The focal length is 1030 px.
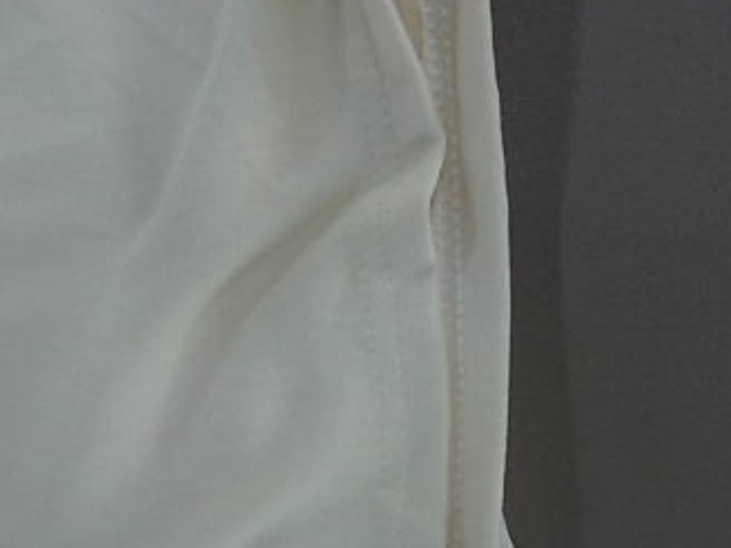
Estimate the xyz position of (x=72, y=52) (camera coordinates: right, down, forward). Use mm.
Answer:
(-71, -54, 260)

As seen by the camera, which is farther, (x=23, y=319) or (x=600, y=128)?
(x=23, y=319)

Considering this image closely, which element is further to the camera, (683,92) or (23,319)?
(23,319)

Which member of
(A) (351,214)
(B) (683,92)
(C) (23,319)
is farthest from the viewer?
(C) (23,319)

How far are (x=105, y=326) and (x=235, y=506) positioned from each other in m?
0.053

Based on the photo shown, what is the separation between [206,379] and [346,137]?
0.066 meters

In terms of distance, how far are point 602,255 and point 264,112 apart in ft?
0.283

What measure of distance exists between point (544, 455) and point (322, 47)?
0.108 m

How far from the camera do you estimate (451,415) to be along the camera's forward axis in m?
0.238

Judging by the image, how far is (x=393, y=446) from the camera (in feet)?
0.796

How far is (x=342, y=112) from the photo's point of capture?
0.241 metres

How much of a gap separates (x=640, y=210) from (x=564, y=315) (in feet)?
0.097

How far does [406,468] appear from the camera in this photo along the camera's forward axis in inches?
9.53

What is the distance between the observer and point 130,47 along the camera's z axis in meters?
0.256

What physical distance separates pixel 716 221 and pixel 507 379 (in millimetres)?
59

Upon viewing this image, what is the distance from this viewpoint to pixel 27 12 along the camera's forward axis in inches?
10.36

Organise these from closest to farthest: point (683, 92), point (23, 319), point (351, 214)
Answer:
point (683, 92)
point (351, 214)
point (23, 319)

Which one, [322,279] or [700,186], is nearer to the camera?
[700,186]

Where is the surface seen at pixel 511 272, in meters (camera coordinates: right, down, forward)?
(0.034, 0.000, 0.236)

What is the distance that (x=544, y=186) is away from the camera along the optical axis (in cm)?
23.2

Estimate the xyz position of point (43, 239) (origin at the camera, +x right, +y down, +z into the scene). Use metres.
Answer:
(-0.078, -0.009, 0.265)

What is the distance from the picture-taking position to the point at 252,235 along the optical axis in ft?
0.819

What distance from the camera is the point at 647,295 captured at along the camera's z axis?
228 mm
